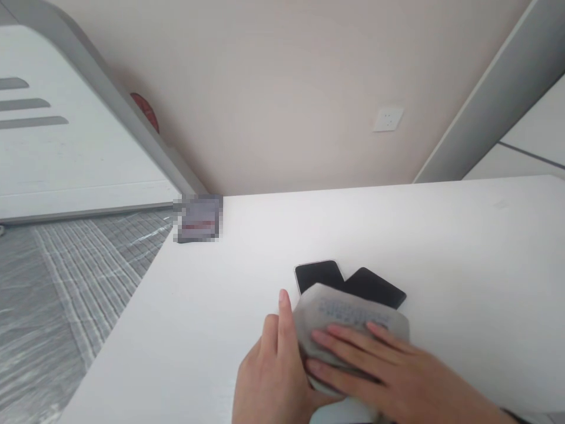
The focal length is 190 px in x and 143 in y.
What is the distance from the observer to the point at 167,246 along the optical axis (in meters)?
0.380

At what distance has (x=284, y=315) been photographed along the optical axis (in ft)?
0.639

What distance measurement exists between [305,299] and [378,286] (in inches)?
4.12

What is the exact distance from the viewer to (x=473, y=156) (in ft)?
1.987

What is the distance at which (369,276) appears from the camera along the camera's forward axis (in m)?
0.260

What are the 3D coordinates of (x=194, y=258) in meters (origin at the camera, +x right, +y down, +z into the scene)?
(-0.156, 0.111, 0.346)

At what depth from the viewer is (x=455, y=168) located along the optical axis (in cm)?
67.6

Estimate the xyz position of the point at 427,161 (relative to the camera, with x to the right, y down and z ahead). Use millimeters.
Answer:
(641, -298, 774)

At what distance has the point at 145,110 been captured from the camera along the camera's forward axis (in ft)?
1.986

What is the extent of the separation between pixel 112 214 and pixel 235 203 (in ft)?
1.994

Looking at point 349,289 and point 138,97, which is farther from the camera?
point 138,97

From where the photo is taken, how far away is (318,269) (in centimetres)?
28.6

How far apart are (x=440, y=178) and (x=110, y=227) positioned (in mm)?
1297

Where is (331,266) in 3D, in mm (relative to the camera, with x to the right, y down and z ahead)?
(77, 114, 286)

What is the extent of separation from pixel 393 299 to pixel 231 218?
14.04 inches

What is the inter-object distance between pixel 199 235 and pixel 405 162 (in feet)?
2.803

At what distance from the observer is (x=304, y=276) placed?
279mm

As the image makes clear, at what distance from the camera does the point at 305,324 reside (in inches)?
8.68

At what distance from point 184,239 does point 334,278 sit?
1.031 ft
